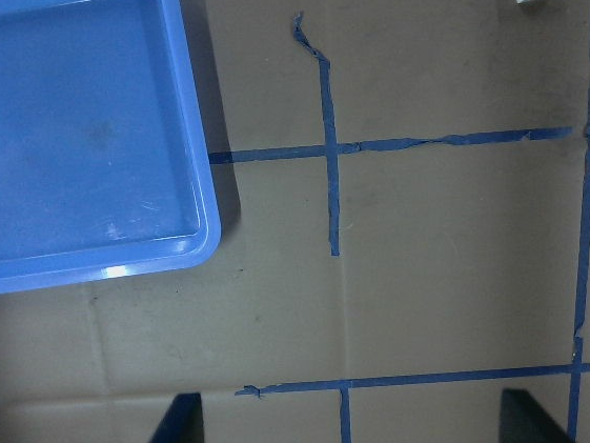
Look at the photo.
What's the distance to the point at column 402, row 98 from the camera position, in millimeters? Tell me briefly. Somewhere near 434 mm.
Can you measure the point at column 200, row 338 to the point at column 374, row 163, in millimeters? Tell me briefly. Best guess: 243 mm.
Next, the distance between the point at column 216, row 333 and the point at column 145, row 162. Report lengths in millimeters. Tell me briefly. 179 mm
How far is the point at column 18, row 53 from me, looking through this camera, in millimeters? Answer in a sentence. It's roughly 437 mm from the lens.
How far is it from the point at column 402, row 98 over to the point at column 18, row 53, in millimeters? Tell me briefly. Close to 340 mm.
